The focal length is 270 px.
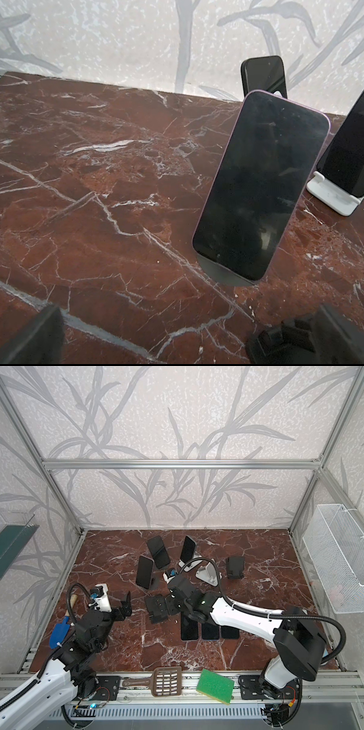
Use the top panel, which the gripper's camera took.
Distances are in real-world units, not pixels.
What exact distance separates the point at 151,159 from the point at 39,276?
19.5cm

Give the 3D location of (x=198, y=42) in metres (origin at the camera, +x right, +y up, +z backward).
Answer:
(0.034, 0.259, -0.521)

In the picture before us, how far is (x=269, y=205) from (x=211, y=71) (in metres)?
0.405

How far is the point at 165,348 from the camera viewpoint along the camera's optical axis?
233mm

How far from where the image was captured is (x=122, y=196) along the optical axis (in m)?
0.338

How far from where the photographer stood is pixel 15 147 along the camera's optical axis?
371 millimetres

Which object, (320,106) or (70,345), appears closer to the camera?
(70,345)

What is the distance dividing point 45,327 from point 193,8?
526 millimetres

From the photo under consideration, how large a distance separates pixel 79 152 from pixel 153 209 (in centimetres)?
13.9

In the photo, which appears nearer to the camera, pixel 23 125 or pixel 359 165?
pixel 359 165

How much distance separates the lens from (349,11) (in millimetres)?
492

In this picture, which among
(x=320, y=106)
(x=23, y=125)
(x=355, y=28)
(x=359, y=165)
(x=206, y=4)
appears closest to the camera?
(x=359, y=165)

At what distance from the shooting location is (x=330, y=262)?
0.313m

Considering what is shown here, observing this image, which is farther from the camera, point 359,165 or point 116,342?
point 359,165

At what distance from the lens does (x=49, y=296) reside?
0.813ft

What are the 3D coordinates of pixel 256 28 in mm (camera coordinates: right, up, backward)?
(144, 279, -508)

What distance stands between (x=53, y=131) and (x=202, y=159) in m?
0.226

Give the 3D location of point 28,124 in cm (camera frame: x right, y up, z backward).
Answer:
(-23.1, 8.3, -41.0)

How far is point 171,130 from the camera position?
44.9cm

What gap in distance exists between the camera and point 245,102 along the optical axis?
22.1cm

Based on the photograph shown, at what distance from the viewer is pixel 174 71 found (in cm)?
55.7

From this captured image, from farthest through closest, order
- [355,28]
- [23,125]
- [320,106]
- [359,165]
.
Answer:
[320,106] > [355,28] > [23,125] > [359,165]

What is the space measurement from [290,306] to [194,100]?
1.260 ft
